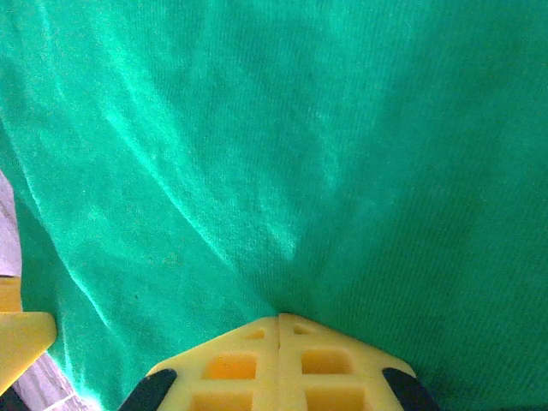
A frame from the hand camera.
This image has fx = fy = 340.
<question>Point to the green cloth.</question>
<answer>(300, 128)</answer>
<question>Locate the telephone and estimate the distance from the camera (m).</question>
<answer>This photo doesn't show any telephone.</answer>
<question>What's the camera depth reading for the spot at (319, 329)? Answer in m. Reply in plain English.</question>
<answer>Around 0.080 meters.</answer>
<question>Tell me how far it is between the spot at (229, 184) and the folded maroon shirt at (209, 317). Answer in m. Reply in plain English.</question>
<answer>I can't tell, because I don't see any folded maroon shirt.</answer>
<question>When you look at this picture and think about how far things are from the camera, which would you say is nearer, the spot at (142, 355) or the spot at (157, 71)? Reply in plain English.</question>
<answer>Closer: the spot at (157, 71)</answer>
